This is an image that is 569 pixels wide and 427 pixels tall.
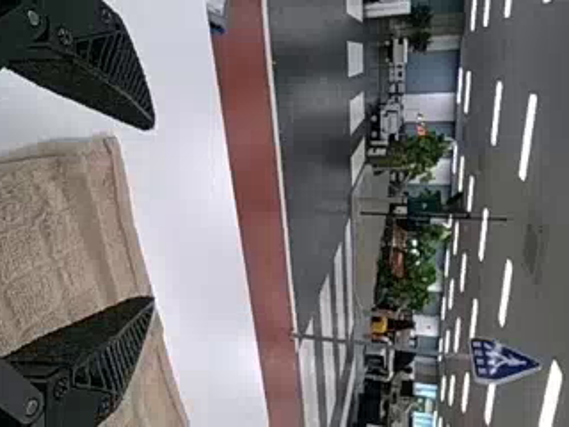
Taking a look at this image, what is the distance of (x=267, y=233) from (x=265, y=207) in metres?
0.22

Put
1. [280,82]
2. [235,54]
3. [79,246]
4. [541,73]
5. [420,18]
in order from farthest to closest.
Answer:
[420,18] > [541,73] > [280,82] > [235,54] > [79,246]

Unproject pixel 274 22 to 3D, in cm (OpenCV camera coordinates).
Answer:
(-7.4, -150.5, 301.3)

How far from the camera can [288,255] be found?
358.8 cm

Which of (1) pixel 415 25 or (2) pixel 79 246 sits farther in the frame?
(1) pixel 415 25

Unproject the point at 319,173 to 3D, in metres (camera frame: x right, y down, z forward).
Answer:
(0.414, -0.474, 4.542)

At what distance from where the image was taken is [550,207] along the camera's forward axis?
460.3cm

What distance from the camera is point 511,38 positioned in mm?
6764

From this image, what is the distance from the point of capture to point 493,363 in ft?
9.65

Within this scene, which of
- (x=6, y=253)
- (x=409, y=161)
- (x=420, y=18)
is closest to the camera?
(x=6, y=253)

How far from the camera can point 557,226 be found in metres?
4.37

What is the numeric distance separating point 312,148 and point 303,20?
1.28 m

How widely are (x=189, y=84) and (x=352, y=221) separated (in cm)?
662.2

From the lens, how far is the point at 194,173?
39.0cm

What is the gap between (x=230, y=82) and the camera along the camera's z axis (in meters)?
2.38

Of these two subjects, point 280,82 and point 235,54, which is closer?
point 235,54

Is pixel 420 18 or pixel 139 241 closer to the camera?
pixel 139 241

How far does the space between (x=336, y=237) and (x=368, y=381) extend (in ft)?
15.86

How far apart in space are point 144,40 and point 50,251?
18.1 centimetres

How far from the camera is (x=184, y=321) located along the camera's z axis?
1.257 ft

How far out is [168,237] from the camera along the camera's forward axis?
1.164 ft

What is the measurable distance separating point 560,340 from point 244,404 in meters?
4.89

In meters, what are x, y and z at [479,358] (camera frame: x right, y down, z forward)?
(1.585, 1.180, 3.051)
